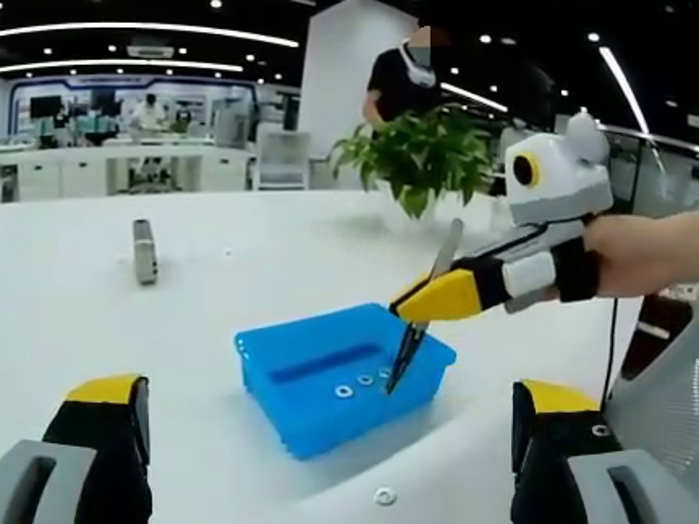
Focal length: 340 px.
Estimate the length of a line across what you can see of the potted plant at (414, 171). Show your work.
Real size ≈ 23.8 cm
Endpoints: (401, 115), (424, 213)
Size in pixels = √((424 − 401)² + (213 − 115)²) = 101 px
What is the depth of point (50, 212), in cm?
68.3
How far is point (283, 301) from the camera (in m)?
0.458
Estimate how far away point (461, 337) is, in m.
0.398
